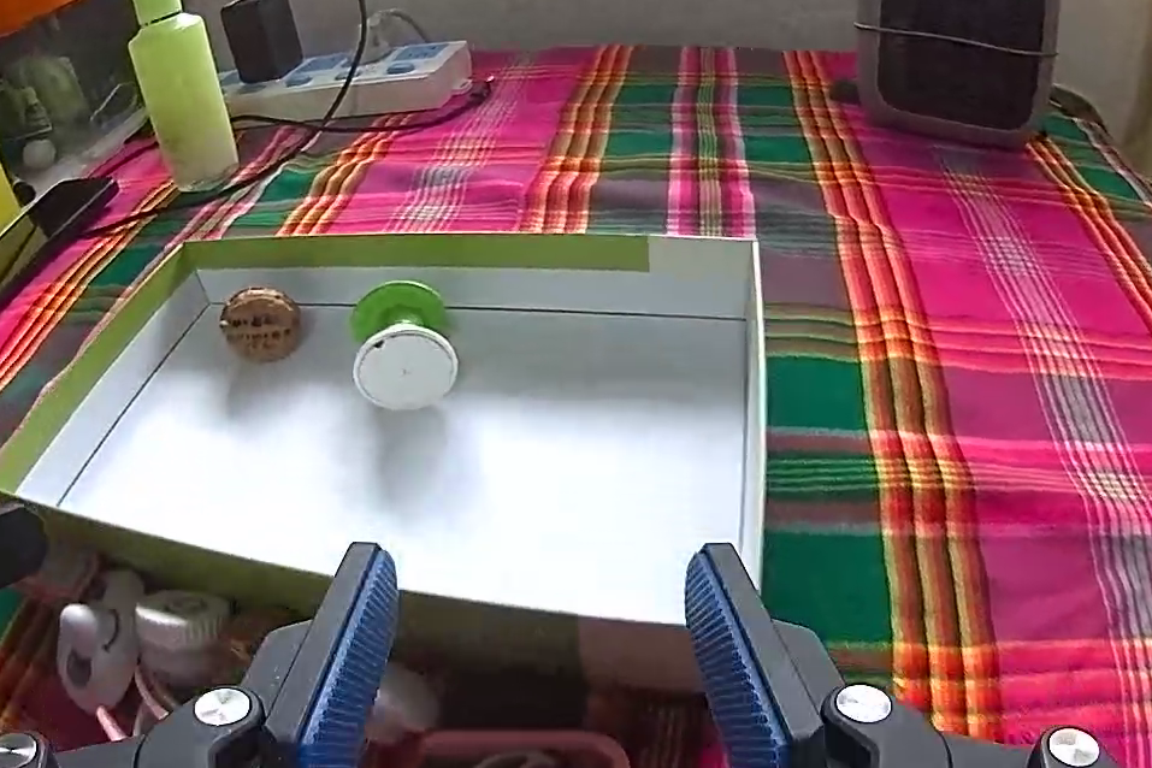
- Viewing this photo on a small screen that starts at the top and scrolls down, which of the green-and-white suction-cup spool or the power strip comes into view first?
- The power strip.
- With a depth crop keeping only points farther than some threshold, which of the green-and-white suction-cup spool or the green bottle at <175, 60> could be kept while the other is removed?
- The green bottle.
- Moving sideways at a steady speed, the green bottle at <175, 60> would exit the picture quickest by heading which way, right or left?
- Left.
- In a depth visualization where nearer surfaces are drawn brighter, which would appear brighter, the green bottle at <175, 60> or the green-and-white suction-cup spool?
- The green-and-white suction-cup spool.
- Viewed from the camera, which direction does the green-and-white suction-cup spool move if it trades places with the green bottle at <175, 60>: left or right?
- Left.
